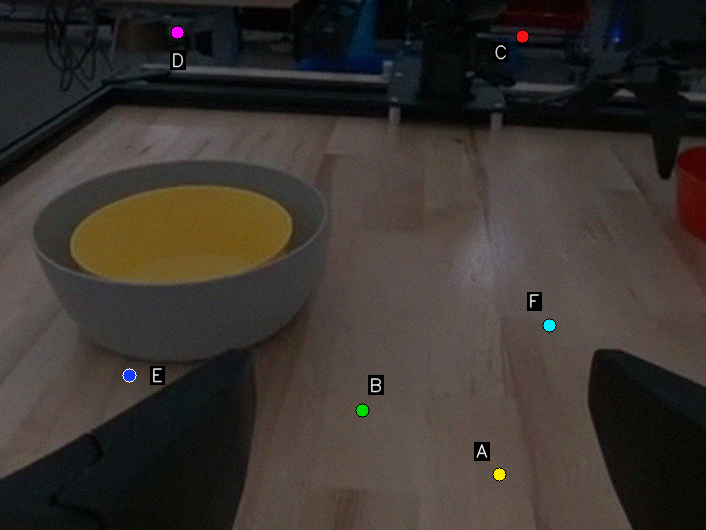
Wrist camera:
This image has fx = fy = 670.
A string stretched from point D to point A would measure 362 centimetres.
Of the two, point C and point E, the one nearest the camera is point E.
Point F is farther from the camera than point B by 7 centimetres.
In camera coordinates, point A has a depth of 29 centimetres.
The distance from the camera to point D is 352 centimetres.
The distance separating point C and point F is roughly 356 centimetres.
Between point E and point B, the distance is 12 centimetres.
